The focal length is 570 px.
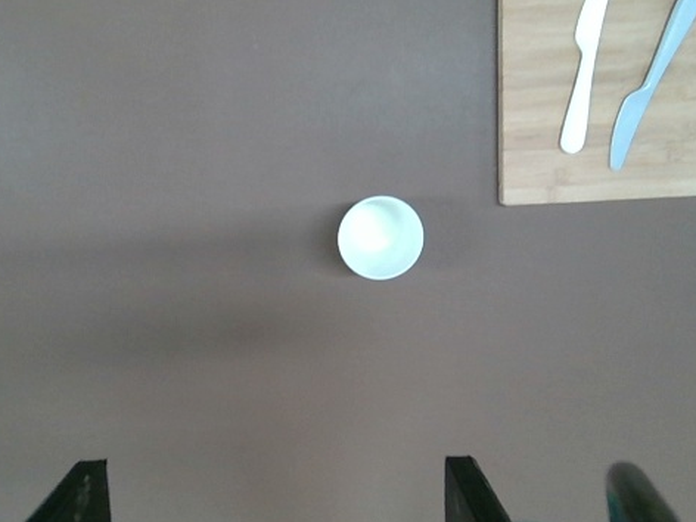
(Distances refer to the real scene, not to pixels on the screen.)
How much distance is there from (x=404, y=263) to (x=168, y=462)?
362 millimetres

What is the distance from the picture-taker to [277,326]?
2.020ft

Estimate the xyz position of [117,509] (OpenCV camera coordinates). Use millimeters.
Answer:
(-271, 293, 653)

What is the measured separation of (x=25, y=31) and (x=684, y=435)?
0.82 metres

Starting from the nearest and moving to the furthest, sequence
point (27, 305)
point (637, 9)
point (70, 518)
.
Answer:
point (70, 518) < point (637, 9) < point (27, 305)

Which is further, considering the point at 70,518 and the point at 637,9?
the point at 637,9

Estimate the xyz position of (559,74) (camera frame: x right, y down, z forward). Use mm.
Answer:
(202, -179, 557)

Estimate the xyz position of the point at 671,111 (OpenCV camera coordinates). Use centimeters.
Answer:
(31.1, -14.4, 56.4)

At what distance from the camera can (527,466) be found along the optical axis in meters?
0.65

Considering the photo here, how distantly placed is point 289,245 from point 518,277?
0.795ft

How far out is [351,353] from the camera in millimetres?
622

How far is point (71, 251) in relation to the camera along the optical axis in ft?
1.96

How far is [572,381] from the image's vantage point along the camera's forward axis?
0.63m

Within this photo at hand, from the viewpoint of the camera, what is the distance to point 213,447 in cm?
64.0

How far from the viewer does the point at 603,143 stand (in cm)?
57.0

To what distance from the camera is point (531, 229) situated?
0.60 meters

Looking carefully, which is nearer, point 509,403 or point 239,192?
point 239,192

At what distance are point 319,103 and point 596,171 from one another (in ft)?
0.93

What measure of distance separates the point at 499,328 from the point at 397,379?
0.12 m

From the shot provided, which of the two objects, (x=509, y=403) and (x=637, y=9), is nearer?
(x=637, y=9)

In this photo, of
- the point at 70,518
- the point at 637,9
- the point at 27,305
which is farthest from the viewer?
the point at 27,305

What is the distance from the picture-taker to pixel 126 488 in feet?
2.13

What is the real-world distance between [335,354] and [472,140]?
0.27m
